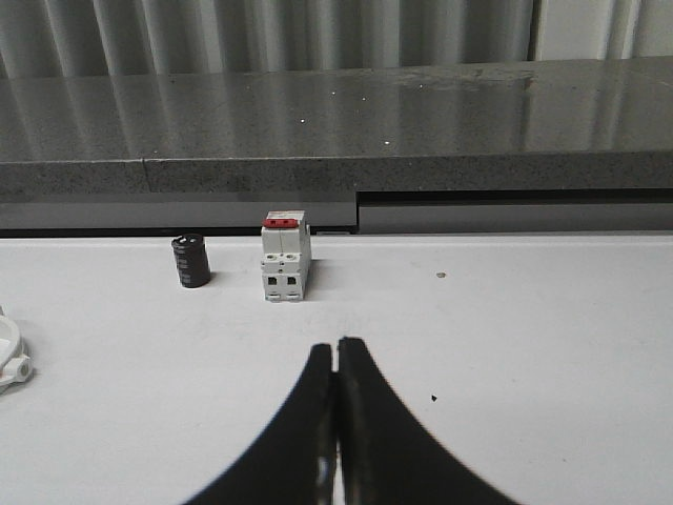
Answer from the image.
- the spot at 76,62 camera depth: 111.8 cm
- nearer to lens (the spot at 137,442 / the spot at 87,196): the spot at 137,442
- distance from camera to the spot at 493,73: 94.0 cm
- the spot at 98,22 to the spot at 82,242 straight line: 67.1 cm
